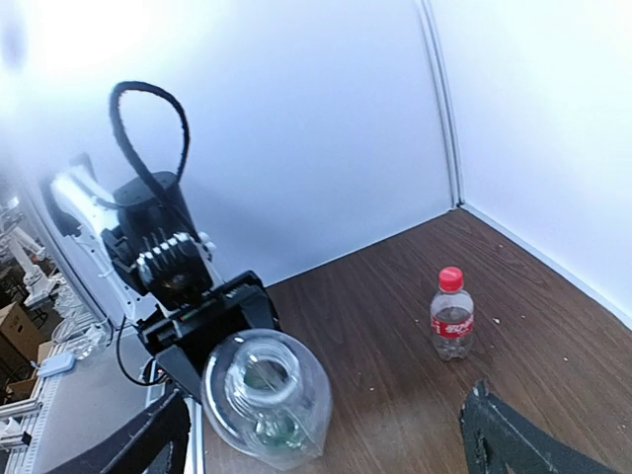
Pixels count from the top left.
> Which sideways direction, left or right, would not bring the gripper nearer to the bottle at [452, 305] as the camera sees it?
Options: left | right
left
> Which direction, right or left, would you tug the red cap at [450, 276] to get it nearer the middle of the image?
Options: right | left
left
